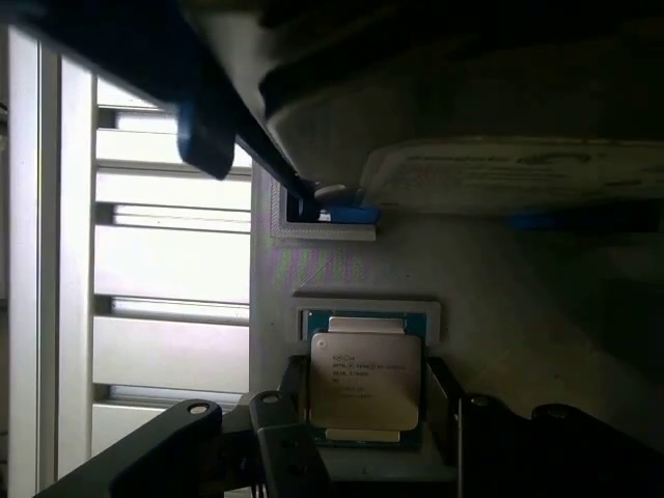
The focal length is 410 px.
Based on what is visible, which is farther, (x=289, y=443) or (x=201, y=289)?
(x=201, y=289)

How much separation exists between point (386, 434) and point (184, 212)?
120mm

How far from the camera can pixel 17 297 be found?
0.17 metres

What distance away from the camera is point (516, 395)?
0.17 meters

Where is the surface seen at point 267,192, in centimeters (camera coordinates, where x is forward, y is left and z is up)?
(16.4, 2.6, 2.5)

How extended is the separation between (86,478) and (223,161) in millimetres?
66

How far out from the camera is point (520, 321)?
16.4cm

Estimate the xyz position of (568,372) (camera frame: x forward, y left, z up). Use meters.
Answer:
(0.165, -0.096, -0.048)

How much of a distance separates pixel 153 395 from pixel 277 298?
0.242 ft

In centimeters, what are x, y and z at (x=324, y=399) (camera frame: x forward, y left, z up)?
(15.1, 0.3, -5.4)

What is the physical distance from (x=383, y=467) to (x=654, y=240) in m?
0.14

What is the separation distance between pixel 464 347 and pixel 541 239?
5.3 cm

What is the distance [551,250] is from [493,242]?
0.92 inches

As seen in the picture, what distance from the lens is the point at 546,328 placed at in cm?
16.4

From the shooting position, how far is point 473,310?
16.4 cm

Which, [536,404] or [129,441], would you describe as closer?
[129,441]

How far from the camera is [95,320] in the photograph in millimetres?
176

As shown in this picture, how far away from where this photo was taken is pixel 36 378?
0.579 feet

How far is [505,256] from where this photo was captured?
16.2cm

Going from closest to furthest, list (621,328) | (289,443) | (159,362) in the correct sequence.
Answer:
(289,443)
(621,328)
(159,362)

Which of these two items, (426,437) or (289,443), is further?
(426,437)

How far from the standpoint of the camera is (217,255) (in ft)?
0.56

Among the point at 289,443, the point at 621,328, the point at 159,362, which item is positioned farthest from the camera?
the point at 159,362
